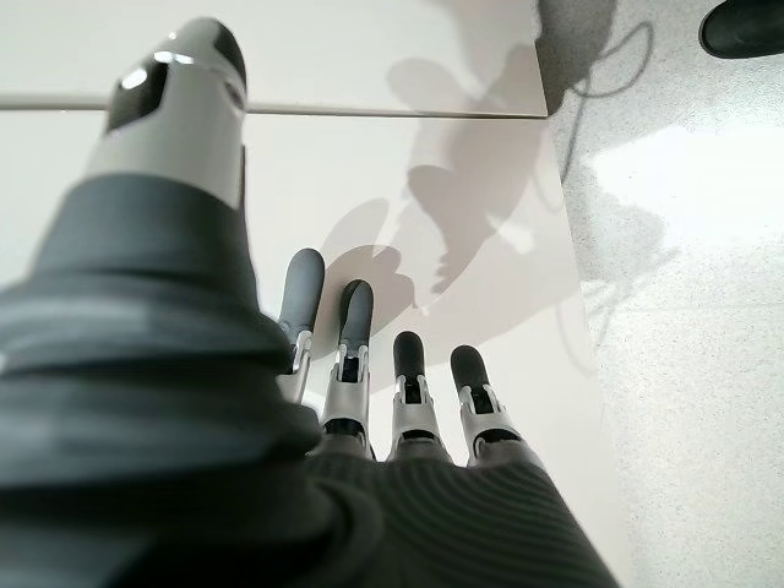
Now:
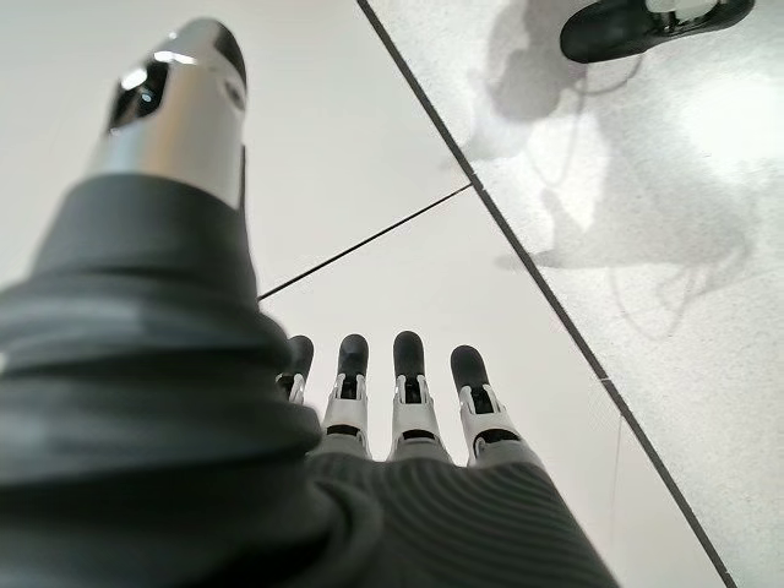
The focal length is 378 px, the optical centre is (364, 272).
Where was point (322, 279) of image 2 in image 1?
[417, 130]
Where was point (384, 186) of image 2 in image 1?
[490, 62]
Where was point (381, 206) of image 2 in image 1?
[484, 83]
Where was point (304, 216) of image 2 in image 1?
[413, 35]
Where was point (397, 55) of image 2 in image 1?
out of view
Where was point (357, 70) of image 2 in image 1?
out of view
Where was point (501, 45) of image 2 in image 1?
out of view
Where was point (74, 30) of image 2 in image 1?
out of view
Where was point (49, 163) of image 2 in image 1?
out of view
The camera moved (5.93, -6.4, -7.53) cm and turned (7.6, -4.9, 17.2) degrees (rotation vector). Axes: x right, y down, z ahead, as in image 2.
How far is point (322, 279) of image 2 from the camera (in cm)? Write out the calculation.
Match in image 1: (417, 130)
Lens distortion: small
Corrected for the turn = (417, 130) rotated by (-7.6, 4.9, -17.2) degrees = (411, 169)
Shift in y = 169 − 279 = -110 px
Pixels from centre = 169 − 272 = -103 px
Depth = (focal length × move down − pixels from centre × move ahead) ÷ shift = (378 × (-6.4) − (-103) × (-7.53)) ÷ (-110) = (-2419.2 − 775.59) ÷ (-110) = -3194.79 ÷ (-110) = 29.0 cm
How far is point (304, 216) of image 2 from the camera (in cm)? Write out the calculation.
Match in image 1: (413, 35)
Lens distortion: small
Corrected for the turn = (413, 35) rotated by (-7.6, 4.9, -17.2) degrees = (380, 90)
Shift in y = 90 − 216 = -126 px
Pixels from centre = 90 − 272 = -182 px
Depth = (focal length × move down − pixels from centre × move ahead) ÷ shift = (378 × (-6.4) − (-182) × (-7.53)) ÷ (-126) = (-2419.2 − 1370.46) ÷ (-126) = -3789.66 ÷ (-126) = 30.1 cm
